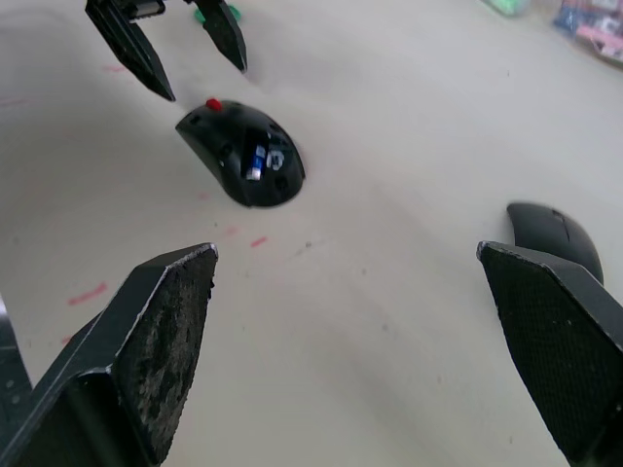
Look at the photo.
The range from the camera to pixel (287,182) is 0.252 metres.
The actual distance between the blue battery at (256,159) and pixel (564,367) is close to 0.211 metres.
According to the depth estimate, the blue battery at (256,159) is 0.248 metres from the camera.
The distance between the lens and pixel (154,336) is 0.065 metres.
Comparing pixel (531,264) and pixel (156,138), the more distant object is pixel (156,138).
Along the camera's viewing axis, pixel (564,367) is 0.068 metres out.
